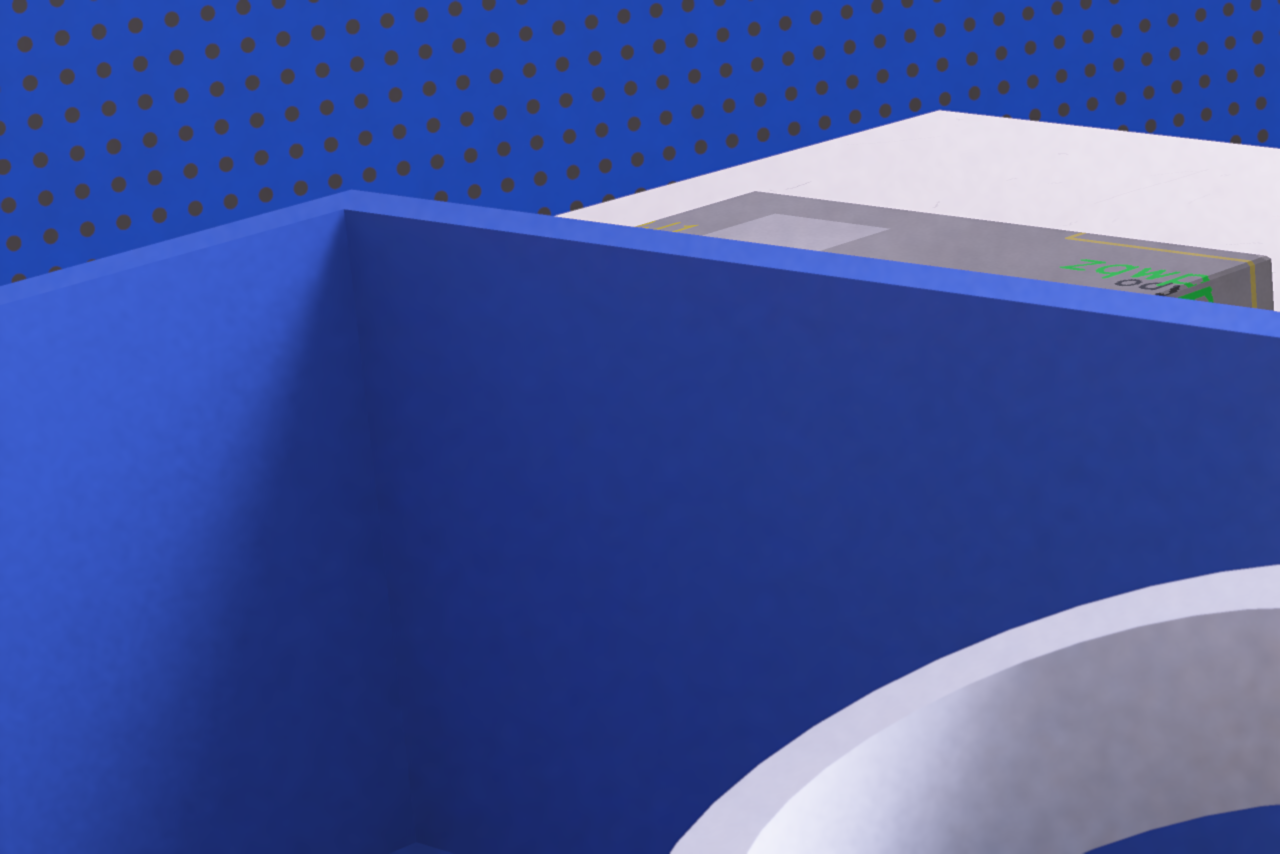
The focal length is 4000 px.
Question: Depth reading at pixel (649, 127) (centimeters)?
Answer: 436.6

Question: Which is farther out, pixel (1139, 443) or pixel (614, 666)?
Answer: pixel (614, 666)

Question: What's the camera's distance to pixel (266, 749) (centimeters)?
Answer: 69.4

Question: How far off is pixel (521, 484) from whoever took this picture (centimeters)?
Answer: 67.4

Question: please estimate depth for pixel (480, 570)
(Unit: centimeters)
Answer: 68.8

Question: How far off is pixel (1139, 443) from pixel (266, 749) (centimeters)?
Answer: 19.0

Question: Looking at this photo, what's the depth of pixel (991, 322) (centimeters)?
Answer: 58.7

